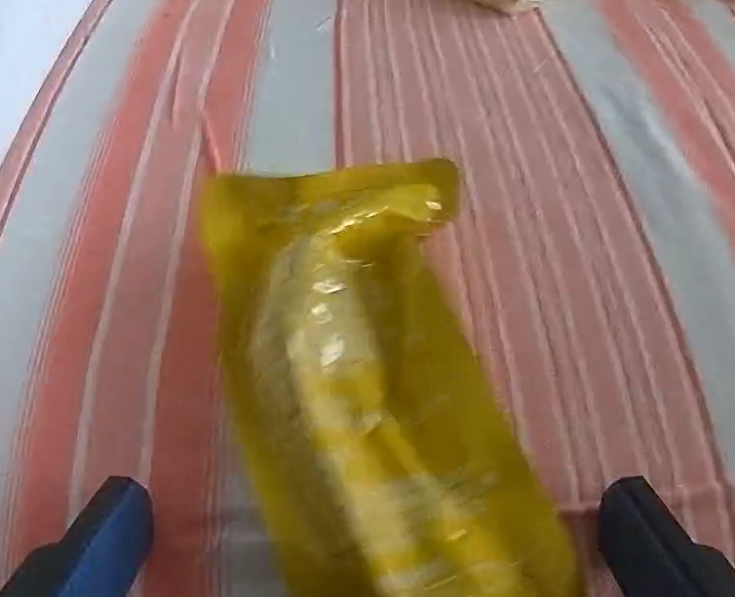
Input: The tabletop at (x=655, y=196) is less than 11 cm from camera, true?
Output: No
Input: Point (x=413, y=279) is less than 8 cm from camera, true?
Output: No
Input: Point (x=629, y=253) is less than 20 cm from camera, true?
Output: Yes
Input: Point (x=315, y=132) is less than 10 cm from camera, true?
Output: No
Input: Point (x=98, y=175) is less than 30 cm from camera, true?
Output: Yes
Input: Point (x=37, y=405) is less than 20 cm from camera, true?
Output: Yes
